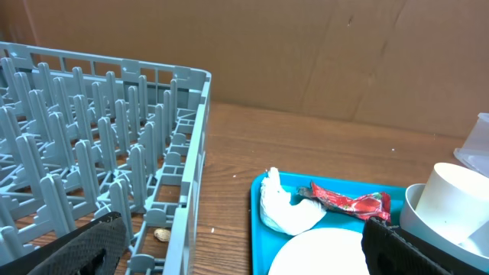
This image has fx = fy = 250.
- Within the frame, could more equal-width items be lined up side by side to the left of the white bowl near (472, 254) than to its right?
A. yes
B. no
- A
- To look directly at the white cup near (452, 208), should a person facing the camera head-on turn right or left?
A. right
B. left
- B
